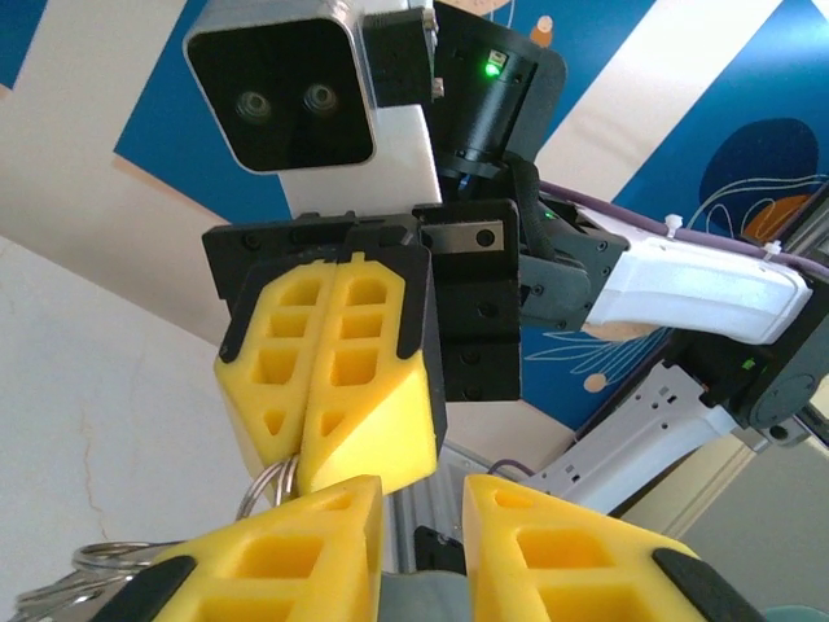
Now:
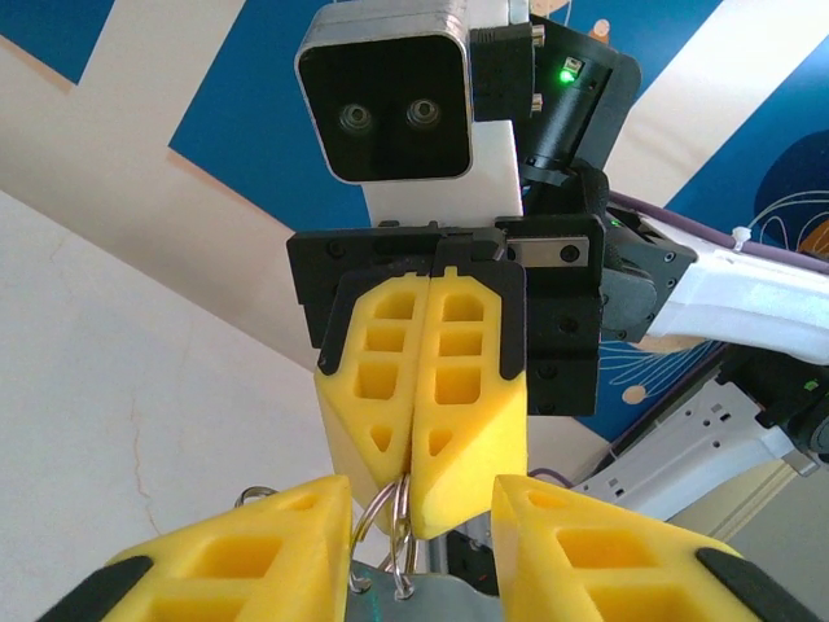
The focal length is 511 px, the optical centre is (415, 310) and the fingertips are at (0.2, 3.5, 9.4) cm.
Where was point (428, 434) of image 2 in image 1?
[320, 416]
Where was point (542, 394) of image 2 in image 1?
[467, 380]
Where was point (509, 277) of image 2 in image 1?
[415, 261]
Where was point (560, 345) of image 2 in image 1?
[482, 330]
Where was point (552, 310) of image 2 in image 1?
[472, 295]
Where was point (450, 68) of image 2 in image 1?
[340, 52]
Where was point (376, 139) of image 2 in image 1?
[277, 127]
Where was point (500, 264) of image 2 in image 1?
[408, 249]
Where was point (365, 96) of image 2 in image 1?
[261, 83]
